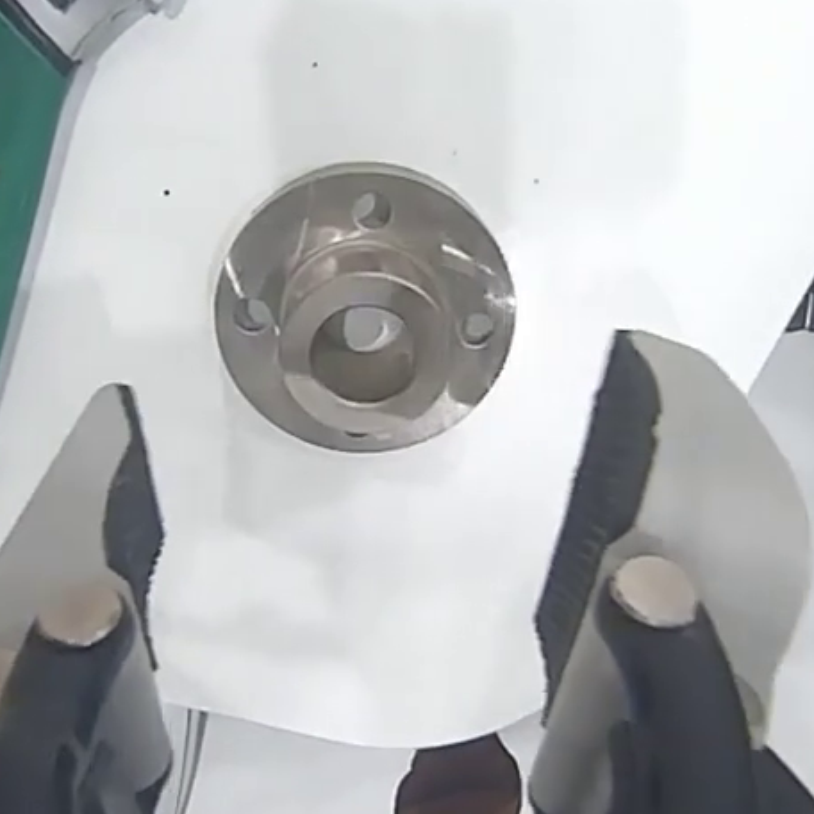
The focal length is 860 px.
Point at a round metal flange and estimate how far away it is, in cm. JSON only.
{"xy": [361, 295], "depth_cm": 15.0}
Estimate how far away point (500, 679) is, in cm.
21.0
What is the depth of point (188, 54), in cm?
14.3
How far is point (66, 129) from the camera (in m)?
0.149
